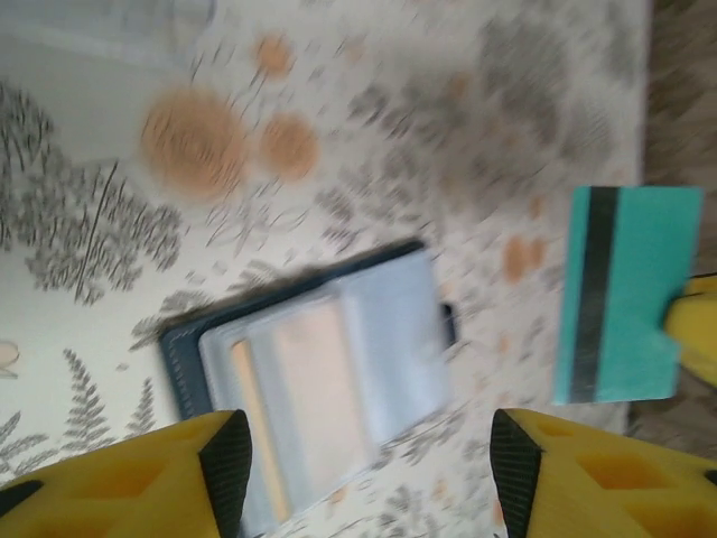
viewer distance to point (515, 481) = 8.0 cm
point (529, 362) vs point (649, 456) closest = point (649, 456)
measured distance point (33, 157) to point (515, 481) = 15.5 cm
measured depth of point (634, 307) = 16.7 cm
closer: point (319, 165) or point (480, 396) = point (319, 165)
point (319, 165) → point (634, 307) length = 14.5 cm
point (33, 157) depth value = 13.0 cm
